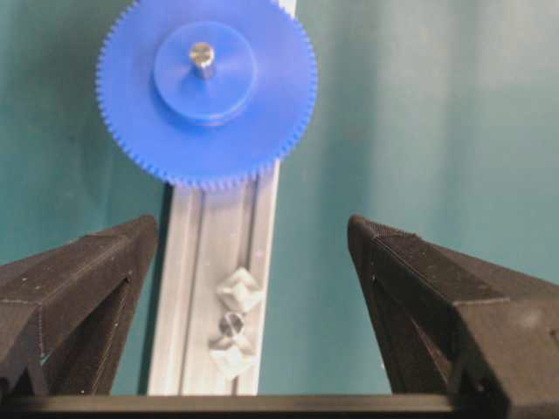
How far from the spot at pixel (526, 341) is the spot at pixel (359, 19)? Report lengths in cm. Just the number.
33.4
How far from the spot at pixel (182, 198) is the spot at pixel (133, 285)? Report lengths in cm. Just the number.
18.8
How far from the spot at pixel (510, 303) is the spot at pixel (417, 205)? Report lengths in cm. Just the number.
27.2
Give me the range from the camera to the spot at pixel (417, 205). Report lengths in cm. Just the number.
35.8
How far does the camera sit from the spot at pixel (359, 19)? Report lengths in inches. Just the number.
15.1
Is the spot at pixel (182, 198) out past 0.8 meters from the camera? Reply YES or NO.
NO
